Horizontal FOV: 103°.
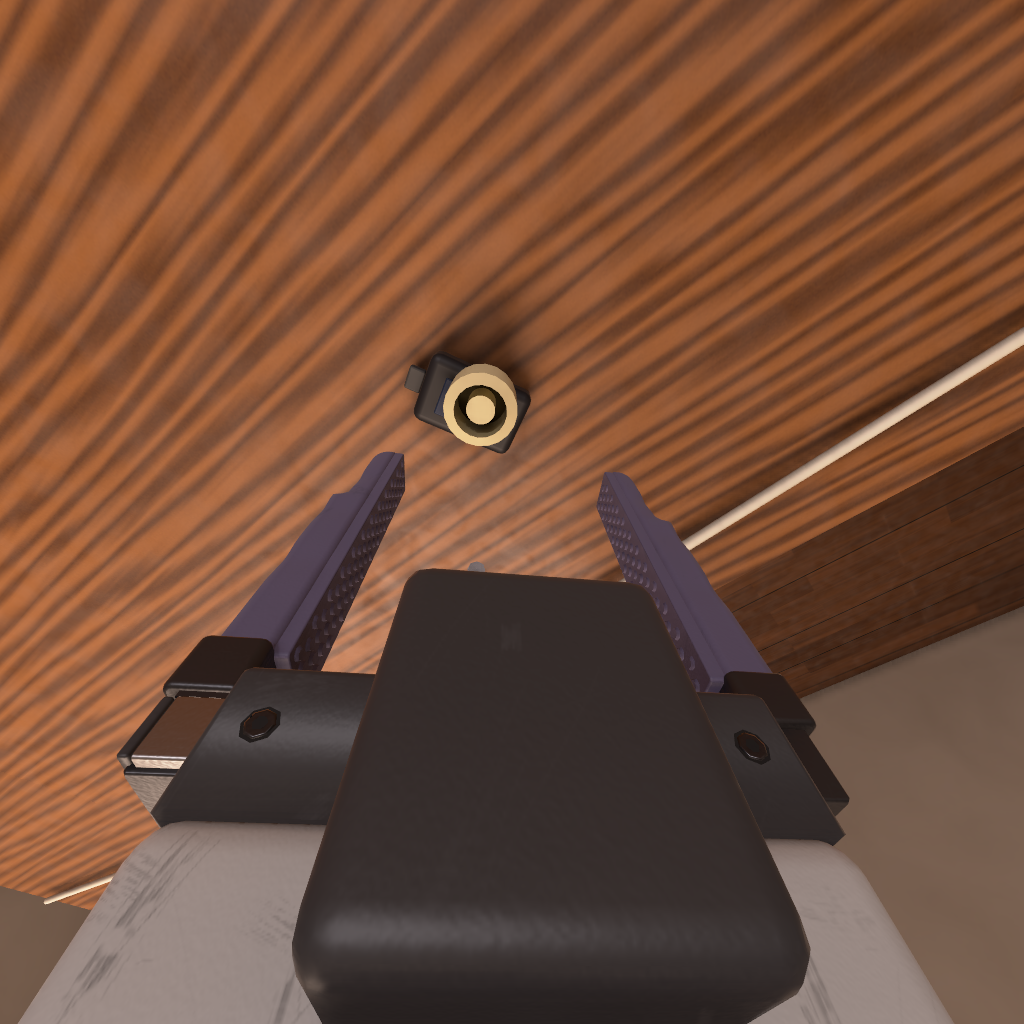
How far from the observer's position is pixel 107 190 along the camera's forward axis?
0.29 meters

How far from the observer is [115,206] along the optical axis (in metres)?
0.29

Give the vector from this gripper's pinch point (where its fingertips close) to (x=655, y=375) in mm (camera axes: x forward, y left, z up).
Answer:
(188, -129, 107)

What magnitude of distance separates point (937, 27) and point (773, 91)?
0.322 feet

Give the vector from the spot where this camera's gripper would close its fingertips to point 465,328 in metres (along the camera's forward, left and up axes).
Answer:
(0.167, 0.035, 0.139)

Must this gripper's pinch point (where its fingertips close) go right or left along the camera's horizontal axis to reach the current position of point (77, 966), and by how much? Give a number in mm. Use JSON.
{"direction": "left", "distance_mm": 33}

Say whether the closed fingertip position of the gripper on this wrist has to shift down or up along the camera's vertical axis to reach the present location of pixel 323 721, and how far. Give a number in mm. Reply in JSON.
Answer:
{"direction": "down", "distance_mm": 41}

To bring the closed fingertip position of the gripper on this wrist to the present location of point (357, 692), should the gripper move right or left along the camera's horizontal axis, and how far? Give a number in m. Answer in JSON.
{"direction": "left", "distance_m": 0.019}

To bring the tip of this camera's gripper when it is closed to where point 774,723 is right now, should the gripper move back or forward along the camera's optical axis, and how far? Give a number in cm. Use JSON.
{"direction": "back", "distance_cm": 10.7}

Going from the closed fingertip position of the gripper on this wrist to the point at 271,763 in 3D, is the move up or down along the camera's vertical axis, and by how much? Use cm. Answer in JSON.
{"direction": "down", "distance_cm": 4.3}

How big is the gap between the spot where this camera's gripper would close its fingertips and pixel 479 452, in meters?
0.23

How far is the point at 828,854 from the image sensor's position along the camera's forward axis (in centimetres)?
4.7

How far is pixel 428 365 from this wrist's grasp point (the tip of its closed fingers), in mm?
206

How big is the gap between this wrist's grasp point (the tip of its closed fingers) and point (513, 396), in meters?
0.15

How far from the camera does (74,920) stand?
1.53 meters

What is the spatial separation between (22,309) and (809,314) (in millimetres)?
635

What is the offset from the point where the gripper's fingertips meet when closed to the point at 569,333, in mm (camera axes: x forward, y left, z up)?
(170, -51, 136)

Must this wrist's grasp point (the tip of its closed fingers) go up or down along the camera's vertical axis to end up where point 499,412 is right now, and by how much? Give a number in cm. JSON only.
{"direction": "up", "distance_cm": 6.9}

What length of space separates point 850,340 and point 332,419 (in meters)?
0.46

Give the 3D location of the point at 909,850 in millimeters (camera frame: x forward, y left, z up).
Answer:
(1308, -1282, -1092)
